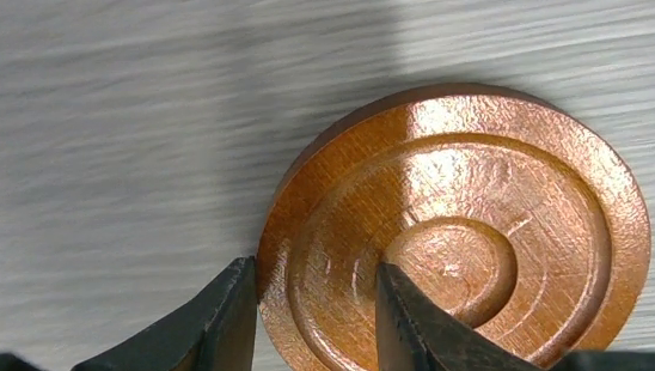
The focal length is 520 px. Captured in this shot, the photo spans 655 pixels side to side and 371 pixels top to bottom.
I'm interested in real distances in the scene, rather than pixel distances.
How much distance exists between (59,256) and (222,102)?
71mm

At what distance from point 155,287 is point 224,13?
0.274 ft

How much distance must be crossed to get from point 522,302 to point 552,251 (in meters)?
0.017

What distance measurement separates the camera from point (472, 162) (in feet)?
0.422

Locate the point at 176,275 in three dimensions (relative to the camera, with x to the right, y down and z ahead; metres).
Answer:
(-0.046, 0.027, 0.154)

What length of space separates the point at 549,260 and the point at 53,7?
14.0 cm

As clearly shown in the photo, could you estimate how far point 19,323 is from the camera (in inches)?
6.38

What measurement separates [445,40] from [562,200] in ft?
0.165

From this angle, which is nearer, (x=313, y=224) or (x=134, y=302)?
(x=313, y=224)

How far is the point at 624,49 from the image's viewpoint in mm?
127

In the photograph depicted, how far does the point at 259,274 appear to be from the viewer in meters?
0.145

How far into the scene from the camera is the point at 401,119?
4.91 inches

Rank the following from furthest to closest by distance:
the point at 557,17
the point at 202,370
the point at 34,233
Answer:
the point at 34,233 → the point at 557,17 → the point at 202,370

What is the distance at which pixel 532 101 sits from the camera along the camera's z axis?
123 millimetres

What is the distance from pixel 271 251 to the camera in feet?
0.465

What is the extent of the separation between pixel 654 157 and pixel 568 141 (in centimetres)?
3.3

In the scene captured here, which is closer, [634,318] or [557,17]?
[557,17]

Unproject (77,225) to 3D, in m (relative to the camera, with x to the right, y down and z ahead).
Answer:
(-0.072, 0.012, 0.147)

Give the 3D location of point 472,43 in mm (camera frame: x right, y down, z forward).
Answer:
(35, -34, 127)

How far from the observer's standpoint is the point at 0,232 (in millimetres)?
148

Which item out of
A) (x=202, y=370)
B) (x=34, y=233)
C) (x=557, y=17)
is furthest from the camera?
(x=34, y=233)

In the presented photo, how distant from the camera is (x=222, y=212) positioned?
0.145 m

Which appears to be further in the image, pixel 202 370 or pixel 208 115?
pixel 208 115
